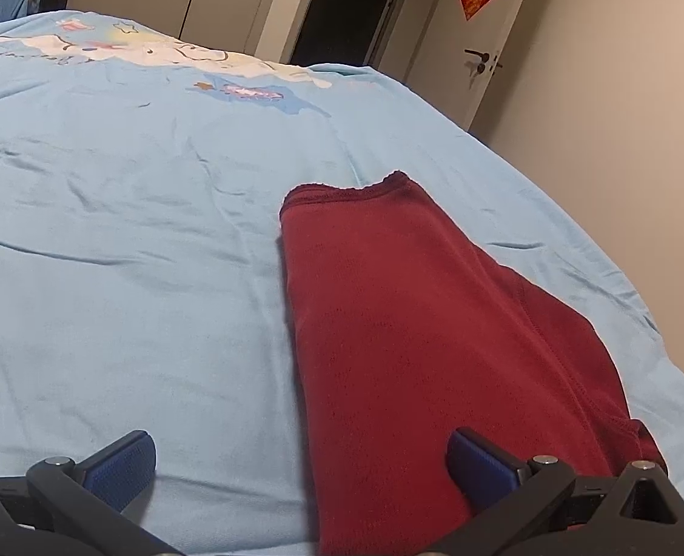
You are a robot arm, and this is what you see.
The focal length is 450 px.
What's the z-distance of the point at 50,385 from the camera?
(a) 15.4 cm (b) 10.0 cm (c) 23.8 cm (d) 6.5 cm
(a)
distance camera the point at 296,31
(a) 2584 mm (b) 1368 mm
(a)
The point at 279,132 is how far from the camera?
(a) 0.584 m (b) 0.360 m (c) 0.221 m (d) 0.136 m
(a)
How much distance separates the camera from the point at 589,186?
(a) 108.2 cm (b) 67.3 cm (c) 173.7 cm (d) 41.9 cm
(c)
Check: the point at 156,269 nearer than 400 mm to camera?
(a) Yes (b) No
(a)
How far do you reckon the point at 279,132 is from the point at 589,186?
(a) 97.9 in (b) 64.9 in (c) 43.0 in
(b)
